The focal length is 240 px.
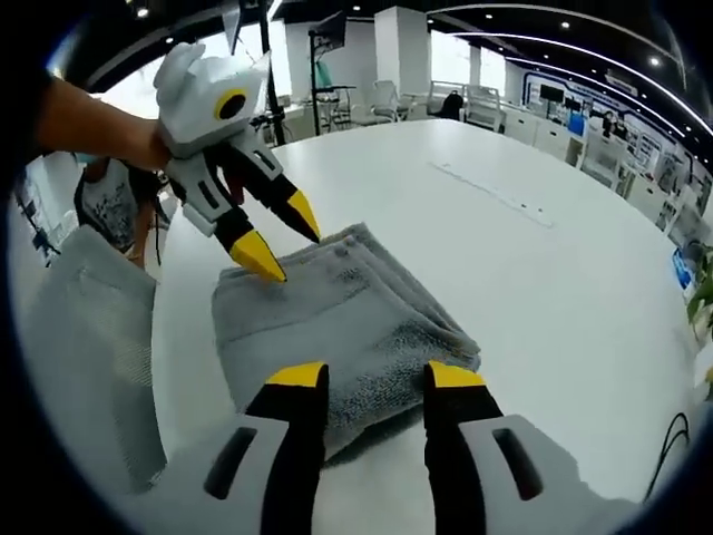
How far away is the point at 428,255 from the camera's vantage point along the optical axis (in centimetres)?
26.8

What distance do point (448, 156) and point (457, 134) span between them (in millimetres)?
318

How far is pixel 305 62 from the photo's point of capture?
3209 mm

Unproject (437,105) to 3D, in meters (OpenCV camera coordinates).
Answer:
(0.852, -1.938, 2.412)

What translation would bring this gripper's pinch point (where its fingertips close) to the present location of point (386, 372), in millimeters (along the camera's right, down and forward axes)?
(-1, 14, 5)

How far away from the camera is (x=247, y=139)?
0.572 ft

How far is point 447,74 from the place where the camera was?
4.055 metres

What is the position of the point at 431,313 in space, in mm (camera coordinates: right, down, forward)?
(48, 41, 173)

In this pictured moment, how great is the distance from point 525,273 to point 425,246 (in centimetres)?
13.0

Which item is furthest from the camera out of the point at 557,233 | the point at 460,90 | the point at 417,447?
the point at 460,90

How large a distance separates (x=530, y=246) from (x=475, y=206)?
114 mm

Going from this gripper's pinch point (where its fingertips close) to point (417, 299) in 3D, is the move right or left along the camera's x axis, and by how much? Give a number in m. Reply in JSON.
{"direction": "right", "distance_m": 0.028}

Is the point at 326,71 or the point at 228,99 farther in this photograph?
the point at 326,71

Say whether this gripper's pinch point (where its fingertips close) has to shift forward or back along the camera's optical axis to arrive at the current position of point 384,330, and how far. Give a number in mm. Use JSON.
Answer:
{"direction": "forward", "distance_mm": 36}

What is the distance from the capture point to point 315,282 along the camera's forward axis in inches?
8.54

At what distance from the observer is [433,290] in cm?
23.0

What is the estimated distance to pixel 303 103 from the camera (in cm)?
227.3

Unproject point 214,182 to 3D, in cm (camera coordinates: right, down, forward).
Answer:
(-12.2, -6.1, 14.9)

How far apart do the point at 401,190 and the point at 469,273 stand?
20.8 centimetres

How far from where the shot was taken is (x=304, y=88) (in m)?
3.558

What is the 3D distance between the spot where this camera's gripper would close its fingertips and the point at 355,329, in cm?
4.7

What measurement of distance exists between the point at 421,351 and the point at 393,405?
4.1 centimetres

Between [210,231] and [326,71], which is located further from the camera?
[326,71]

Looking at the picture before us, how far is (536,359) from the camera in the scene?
0.528ft

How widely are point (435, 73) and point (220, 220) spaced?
5.851 m

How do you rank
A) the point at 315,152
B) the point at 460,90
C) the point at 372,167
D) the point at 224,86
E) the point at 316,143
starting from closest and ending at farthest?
the point at 224,86
the point at 372,167
the point at 315,152
the point at 316,143
the point at 460,90

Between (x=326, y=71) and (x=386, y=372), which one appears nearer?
(x=386, y=372)
